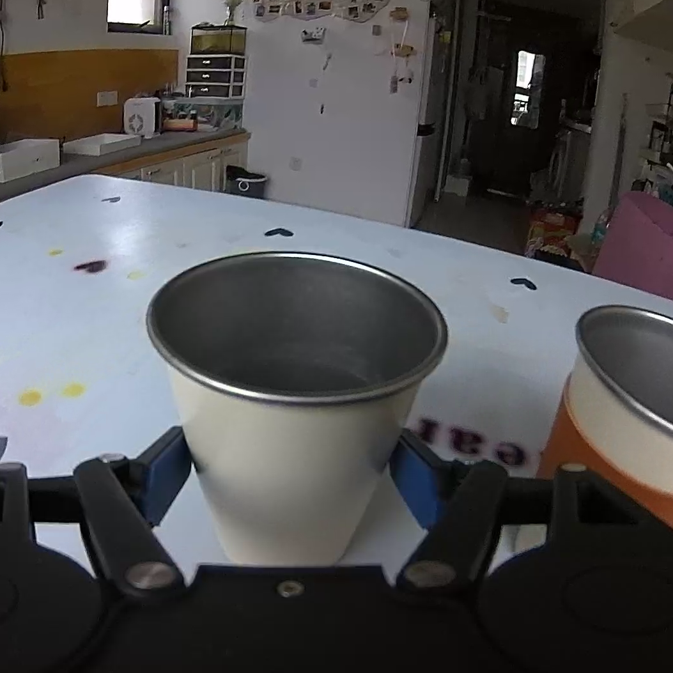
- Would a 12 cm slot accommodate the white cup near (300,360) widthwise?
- yes
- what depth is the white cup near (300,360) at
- ~15.1 cm
